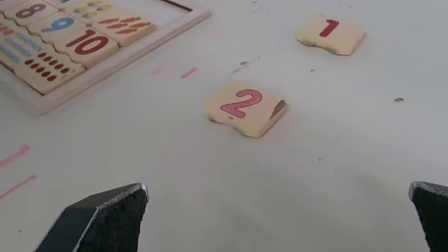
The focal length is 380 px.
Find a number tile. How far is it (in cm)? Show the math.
Position in the image: (338, 36)
Opposite edges: (299, 28), (360, 42)
Apparent size = sqrt((360 - 299)^2 + (42 - 28)^2) = 63 px
True size: about 3.7 cm
Distance from the camera = focal length * true size / apparent size = 380 * 3.7 / 63 = 22.3 cm
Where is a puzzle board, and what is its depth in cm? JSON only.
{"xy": [51, 25], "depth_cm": 25.2}
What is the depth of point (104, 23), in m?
0.249
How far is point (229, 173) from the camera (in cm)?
16.4
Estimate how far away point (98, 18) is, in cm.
25.5
